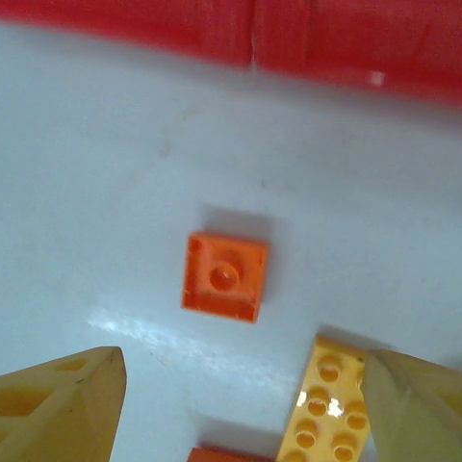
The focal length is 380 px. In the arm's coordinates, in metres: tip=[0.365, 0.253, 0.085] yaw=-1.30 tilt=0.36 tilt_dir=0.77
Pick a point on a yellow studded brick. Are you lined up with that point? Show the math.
Yellow studded brick: pixel (330, 409)
Where the gripper would land: (272, 286)
Offset right in the picture: about 0.026 m
Offset up in the picture: about -0.049 m
Picture right, in the arm's axes = (cos(yaw), sin(yaw)) = (cos(-1.30), sin(-1.30)) = (0.267, -0.964)
Picture up, in the arm's axes = (-sin(yaw), cos(yaw)) = (0.964, 0.267)
Move = offset right * picture right + offset up * picture up = 0.026 * (0.267, -0.964) + (-0.049) * (0.964, 0.267) = (-0.040, -0.038) m
Goal = tip + move = (0.365, 0.253) + (-0.040, -0.038) = (0.325, 0.215) m
Distance to move = sqrt((-0.040)^2 + (-0.038)^2) = 0.055 m
Lined up (within 0.02 m)? 0.055 >= 0.02, so no
